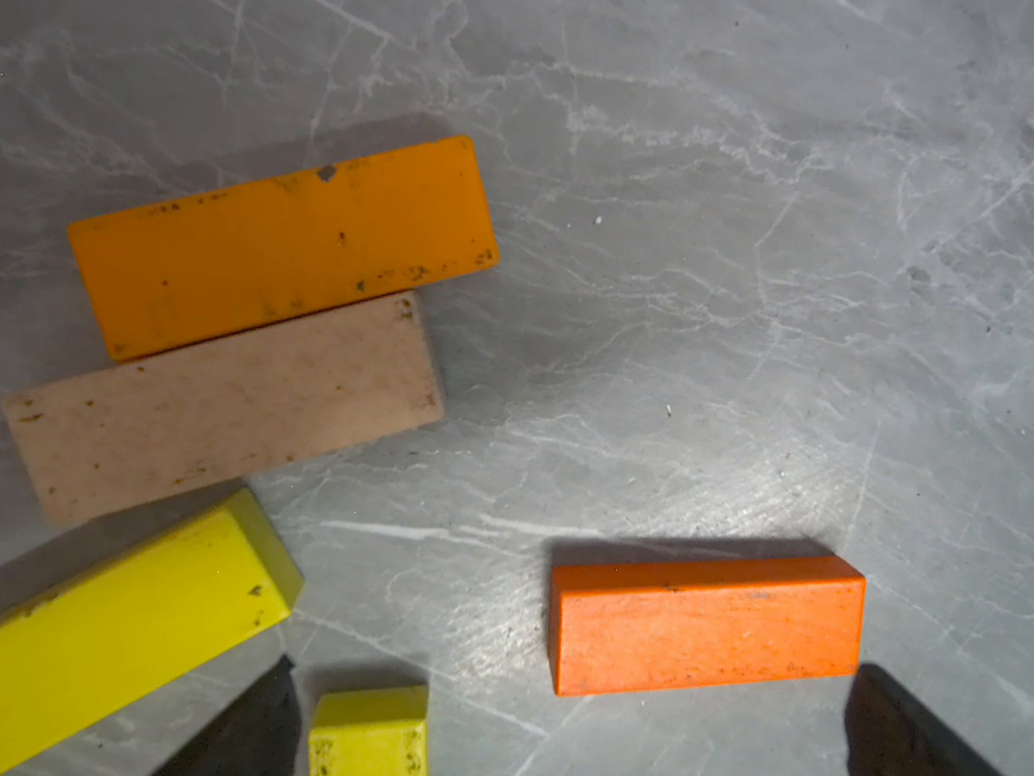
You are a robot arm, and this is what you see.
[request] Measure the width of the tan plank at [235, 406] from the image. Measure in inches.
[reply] ~1.1 inches.
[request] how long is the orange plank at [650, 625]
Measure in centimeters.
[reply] ~8.8 centimeters.
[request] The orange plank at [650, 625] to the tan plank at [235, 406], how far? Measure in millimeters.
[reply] ~113 millimeters.
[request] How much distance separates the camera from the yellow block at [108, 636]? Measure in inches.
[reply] ~5.2 inches.
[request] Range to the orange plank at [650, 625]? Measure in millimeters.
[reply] ~154 millimeters.
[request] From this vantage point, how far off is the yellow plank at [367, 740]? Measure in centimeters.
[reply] ~14.5 centimeters.
